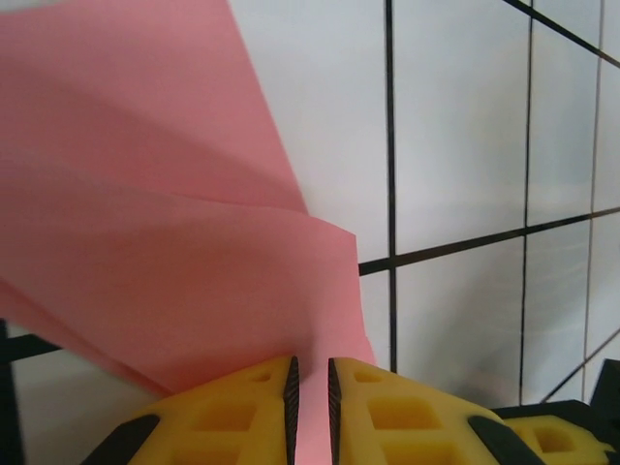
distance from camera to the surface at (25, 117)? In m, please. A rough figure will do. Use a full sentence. The estimated depth of the surface at (25, 117) from the camera is 0.06 m.
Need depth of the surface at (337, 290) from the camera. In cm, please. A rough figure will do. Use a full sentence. The surface at (337, 290) is at a depth of 10 cm.
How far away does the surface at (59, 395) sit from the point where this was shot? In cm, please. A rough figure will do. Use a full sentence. The distance from the camera to the surface at (59, 395) is 7 cm.
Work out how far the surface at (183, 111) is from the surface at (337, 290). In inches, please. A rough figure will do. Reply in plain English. Straight-line distance, the surface at (183, 111) to the surface at (337, 290): 2 in.
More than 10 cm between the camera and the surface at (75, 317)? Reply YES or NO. NO
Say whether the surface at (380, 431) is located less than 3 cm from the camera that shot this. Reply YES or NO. NO
